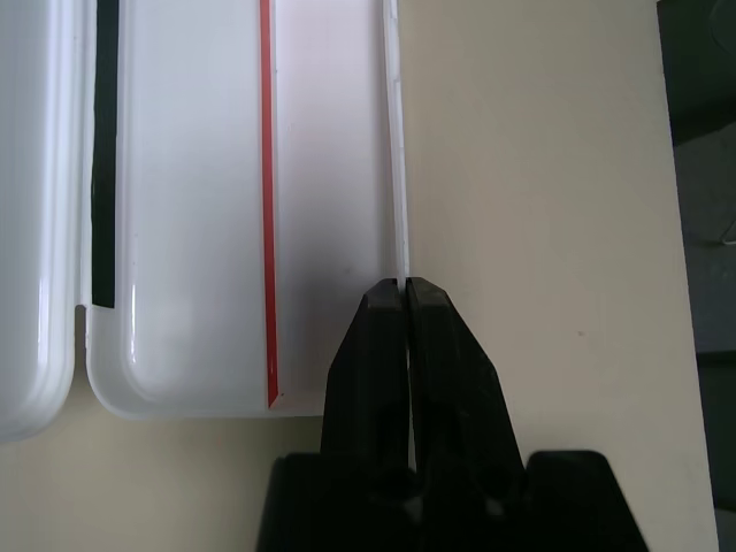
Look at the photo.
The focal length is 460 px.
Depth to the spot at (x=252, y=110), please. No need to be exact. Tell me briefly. 134 millimetres.
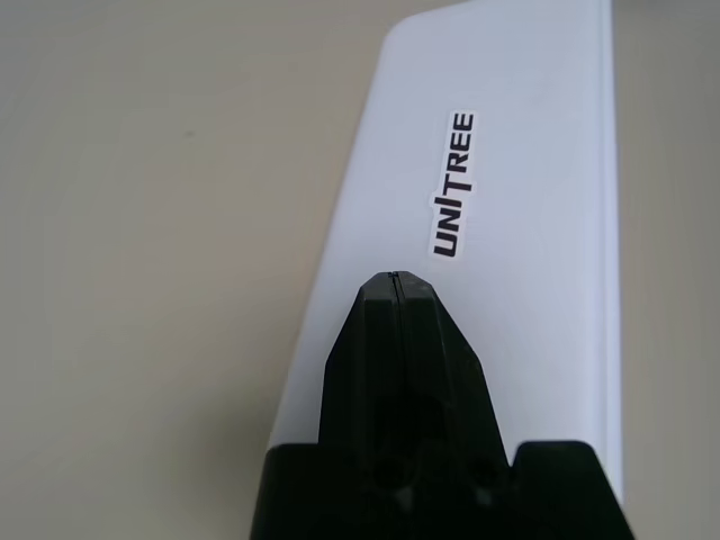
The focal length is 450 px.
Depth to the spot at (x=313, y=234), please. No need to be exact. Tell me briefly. 171 millimetres.
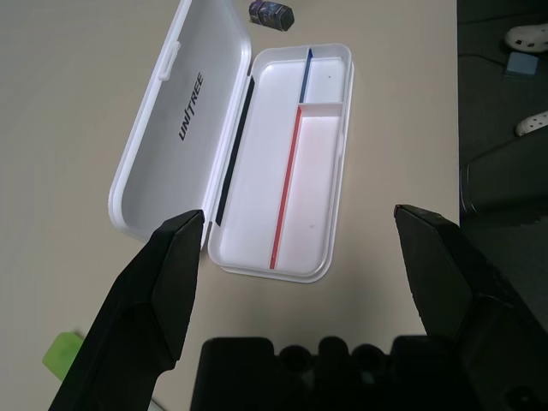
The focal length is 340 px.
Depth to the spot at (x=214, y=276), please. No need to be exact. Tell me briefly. 242 millimetres.
